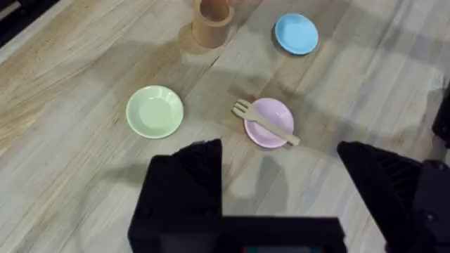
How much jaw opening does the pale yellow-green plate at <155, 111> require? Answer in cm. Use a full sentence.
Side to side, the width of the pale yellow-green plate at <155, 111> is about 8.0 centimetres.
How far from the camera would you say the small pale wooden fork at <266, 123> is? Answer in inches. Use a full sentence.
The camera sees the small pale wooden fork at <266, 123> at a depth of 15.2 inches.
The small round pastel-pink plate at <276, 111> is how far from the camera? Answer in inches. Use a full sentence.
The camera sees the small round pastel-pink plate at <276, 111> at a depth of 15.9 inches.
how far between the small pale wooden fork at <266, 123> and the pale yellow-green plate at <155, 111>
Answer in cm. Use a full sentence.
A straight line from the small pale wooden fork at <266, 123> to the pale yellow-green plate at <155, 111> would be 16.4 centimetres long.
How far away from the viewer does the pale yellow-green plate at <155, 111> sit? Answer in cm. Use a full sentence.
From the viewpoint of this photo, the pale yellow-green plate at <155, 111> is 37.2 centimetres away.
